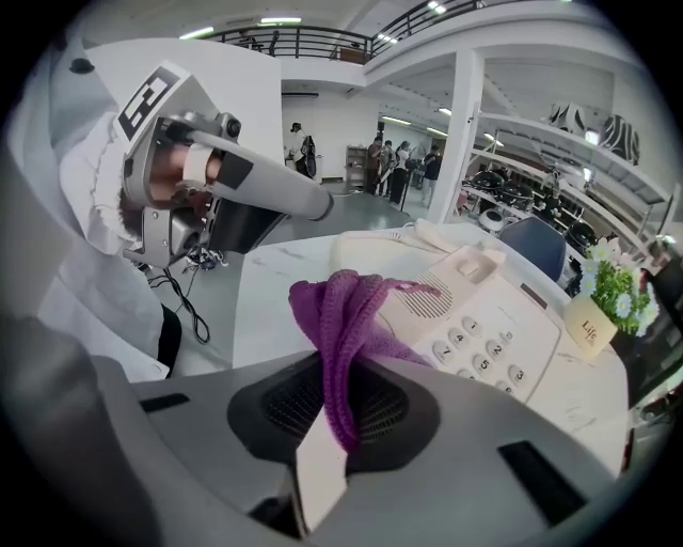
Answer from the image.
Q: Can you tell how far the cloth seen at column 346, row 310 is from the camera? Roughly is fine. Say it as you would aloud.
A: One hundred two millimetres
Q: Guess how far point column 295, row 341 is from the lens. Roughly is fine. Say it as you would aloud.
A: One hundred fifty-one millimetres
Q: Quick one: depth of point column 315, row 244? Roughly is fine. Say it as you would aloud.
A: Two hundred ninety-eight millimetres
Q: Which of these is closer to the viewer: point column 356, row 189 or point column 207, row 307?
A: Point column 207, row 307
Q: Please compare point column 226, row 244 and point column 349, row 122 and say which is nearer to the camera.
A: Point column 226, row 244
